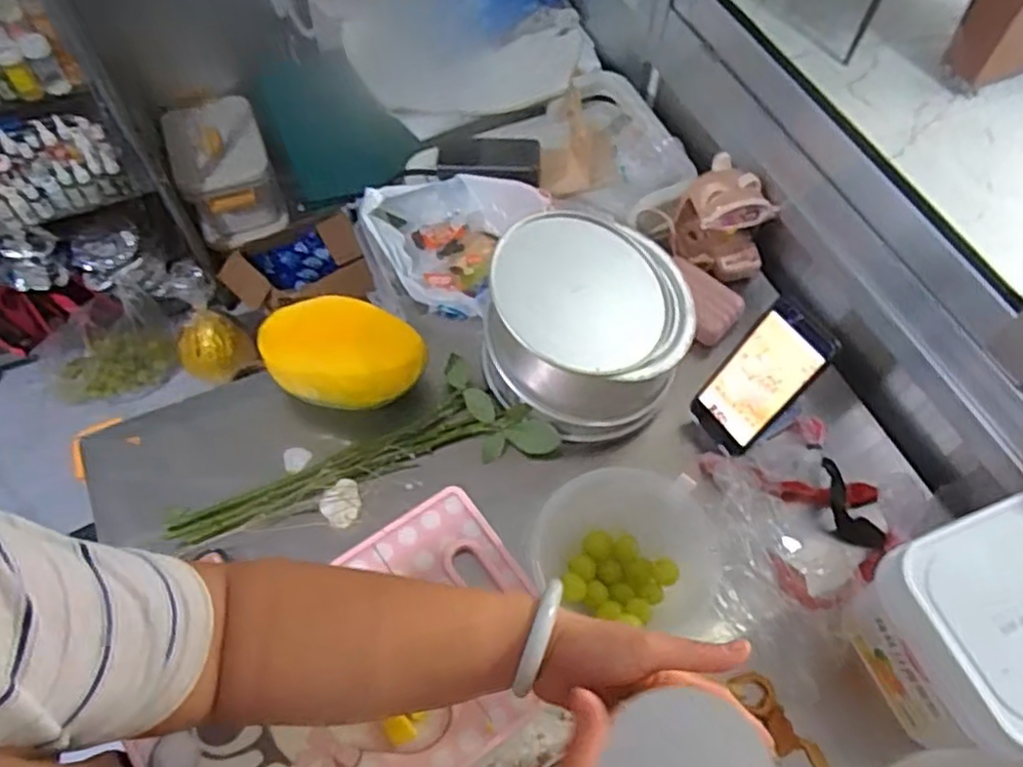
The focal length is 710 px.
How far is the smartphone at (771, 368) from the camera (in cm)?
69.2
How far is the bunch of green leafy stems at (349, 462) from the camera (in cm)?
73.2
